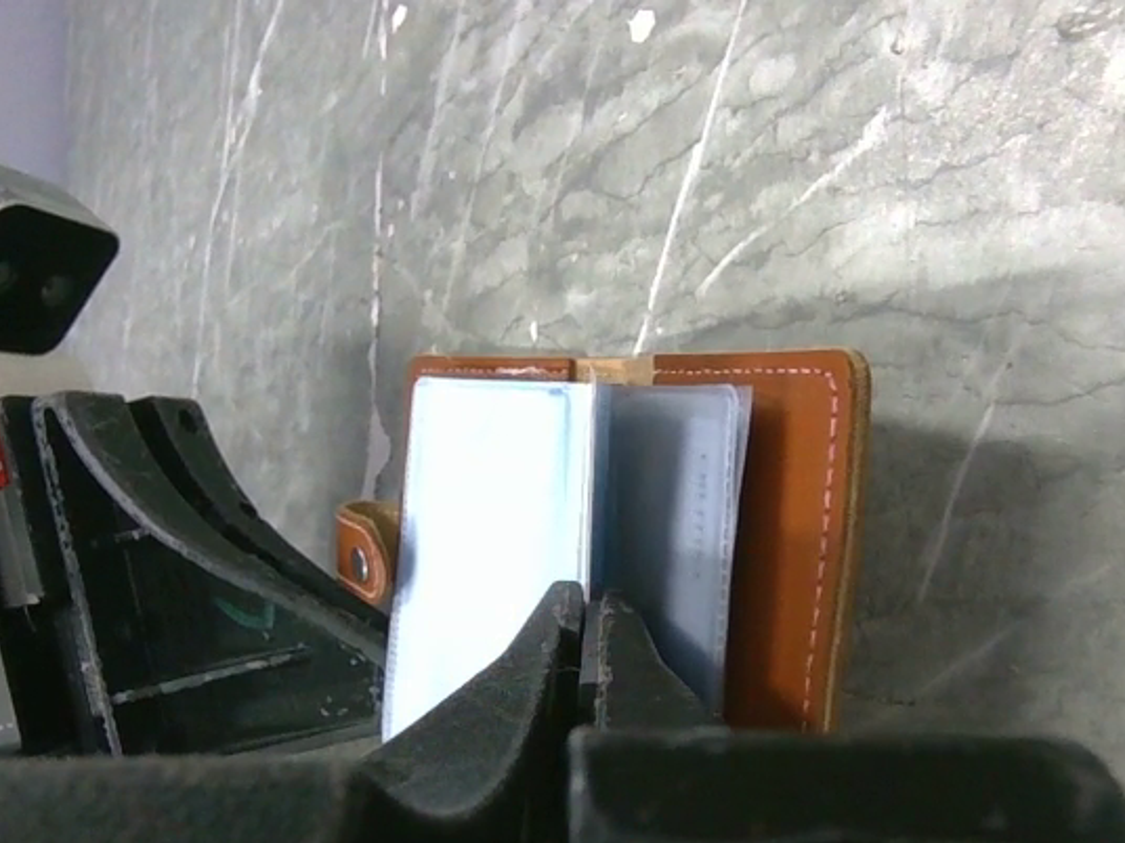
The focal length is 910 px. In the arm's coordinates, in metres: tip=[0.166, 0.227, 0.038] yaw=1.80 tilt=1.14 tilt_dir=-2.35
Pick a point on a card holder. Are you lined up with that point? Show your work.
Card holder: at (807, 386)
Where the gripper would land if lowered vertically: (726, 600)
Gap right in the picture: about 0.035 m
Gap up in the picture: about 0.035 m
Picture right, in the arm's axes = (cos(yaw), sin(yaw)) = (cos(1.80), sin(1.80)) = (-0.227, 0.974)
Picture up, in the arm's axes = (-sin(yaw), cos(yaw)) = (-0.974, -0.227)
Move = gap right * picture right + gap up * picture up = 0.035 * (-0.227, 0.974) + 0.035 * (-0.974, -0.227) = (-0.042, 0.026) m
Target = tip + move = (0.166, 0.227) + (-0.042, 0.026) = (0.124, 0.253) m
Distance to move = sqrt((-0.042)^2 + 0.026^2) = 0.049 m
Lined up (within 0.02 m)? 0.049 >= 0.02, so no
